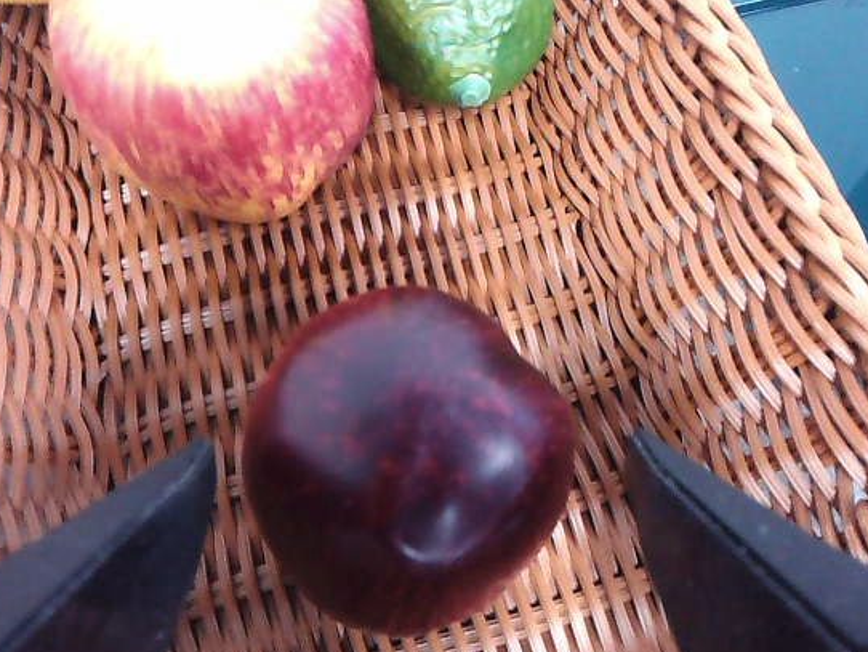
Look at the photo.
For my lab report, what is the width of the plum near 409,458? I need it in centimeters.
around 5.6 cm

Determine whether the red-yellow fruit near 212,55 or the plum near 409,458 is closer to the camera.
the plum

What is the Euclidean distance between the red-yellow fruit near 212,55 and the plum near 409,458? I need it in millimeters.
around 86 mm

